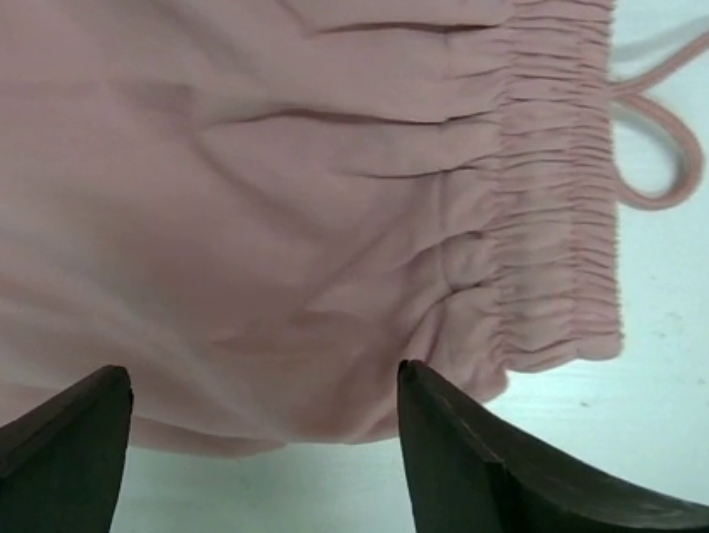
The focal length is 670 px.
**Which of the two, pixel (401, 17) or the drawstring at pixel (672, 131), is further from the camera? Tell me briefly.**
The drawstring at pixel (672, 131) sits farther back.

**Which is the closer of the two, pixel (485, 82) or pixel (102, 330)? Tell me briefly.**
pixel (485, 82)

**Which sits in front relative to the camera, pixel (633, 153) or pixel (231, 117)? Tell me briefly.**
Pixel (231, 117) is closer to the camera.

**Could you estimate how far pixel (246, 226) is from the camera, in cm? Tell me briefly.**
20.8 cm from the camera.

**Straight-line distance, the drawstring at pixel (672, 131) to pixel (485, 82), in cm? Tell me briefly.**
That's roughly 8.4 cm.

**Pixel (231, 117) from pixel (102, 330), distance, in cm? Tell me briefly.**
Straight line: 8.2 cm.

